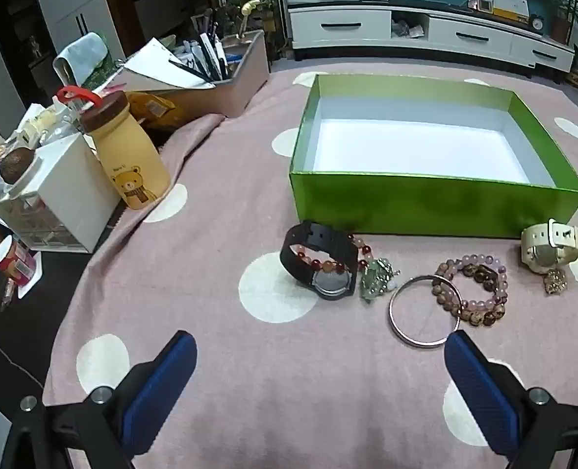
Query: Which one's further back, point (123, 397) or point (228, 133)? Tell me briefly.
Result: That would be point (228, 133).
Query: Point (443, 248) further away than point (464, 421)? (Y/N)
Result: Y
Query: What distance is point (496, 197) from the camera at? No need to be exact. Tell me briefly.
Result: It's about 20 cm away.
Query: the depth at point (265, 332)? No need to be exact. Tell me briefly.
Result: It's roughly 23 cm from the lens.
Query: Camera-to-point (264, 27) range? No need to be exact. Tell me briefly.
Result: About 161 cm.
Query: How long would a straight line from point (496, 197) to point (265, 332) be? No need to be exact. Tell me briefly.
Result: Just about 22 cm.
